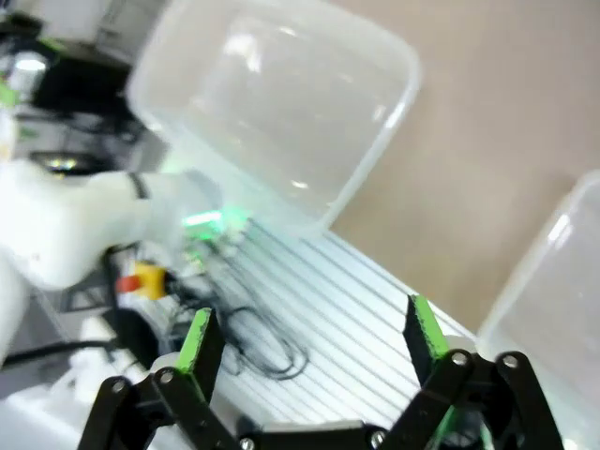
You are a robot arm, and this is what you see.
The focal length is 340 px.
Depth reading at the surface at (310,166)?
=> 316 mm
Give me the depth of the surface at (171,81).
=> 346 mm
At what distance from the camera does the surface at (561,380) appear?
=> 270 mm
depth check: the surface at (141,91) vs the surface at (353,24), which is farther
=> the surface at (141,91)
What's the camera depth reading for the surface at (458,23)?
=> 241 mm
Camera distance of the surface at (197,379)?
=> 103 mm
